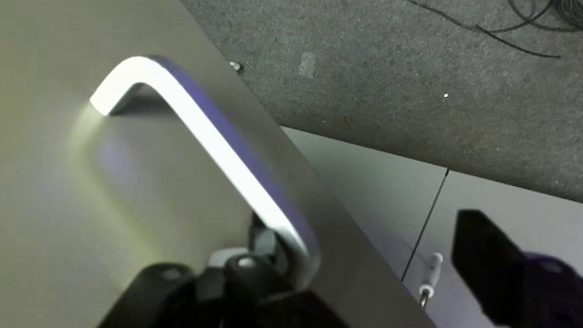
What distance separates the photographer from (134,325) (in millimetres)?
94

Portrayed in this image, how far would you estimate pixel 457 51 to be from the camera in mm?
1192

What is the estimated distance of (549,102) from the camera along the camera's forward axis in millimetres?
1144

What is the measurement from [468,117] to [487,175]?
0.16 m

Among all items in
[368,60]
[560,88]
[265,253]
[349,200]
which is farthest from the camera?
[368,60]

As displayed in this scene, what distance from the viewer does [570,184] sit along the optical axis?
3.830 ft

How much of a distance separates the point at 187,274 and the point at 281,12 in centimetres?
129.5

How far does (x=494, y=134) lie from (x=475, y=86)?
0.415 feet

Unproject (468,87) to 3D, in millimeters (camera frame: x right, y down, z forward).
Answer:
(431, -187, 1202)

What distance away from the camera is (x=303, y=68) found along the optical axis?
1349mm

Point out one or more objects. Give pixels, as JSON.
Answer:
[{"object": "silver handle", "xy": [214, 135]}]

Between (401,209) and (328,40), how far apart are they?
1.946 ft

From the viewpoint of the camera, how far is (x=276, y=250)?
0.15 metres

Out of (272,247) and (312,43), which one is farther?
(312,43)

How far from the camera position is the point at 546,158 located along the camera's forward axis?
3.853 feet

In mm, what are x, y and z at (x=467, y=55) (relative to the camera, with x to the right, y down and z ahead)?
(422, -259, 1185)

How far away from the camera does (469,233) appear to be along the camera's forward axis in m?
0.16

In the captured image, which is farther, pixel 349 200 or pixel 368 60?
pixel 368 60
